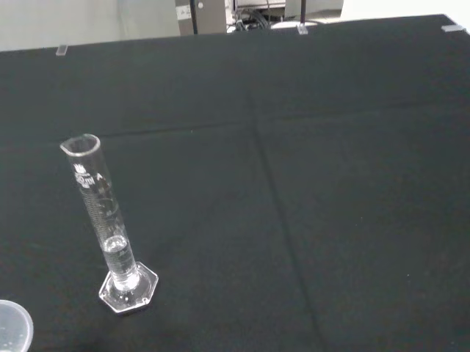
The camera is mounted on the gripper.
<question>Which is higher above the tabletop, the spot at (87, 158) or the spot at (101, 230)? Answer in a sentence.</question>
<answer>The one that's higher is the spot at (87, 158).</answer>
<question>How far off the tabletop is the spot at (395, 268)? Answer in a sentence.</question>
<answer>Relative to the tabletop, the height of the spot at (395, 268) is 0.0 cm.</answer>
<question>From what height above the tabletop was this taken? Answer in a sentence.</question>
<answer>The camera is 40.8 cm above the tabletop.</answer>
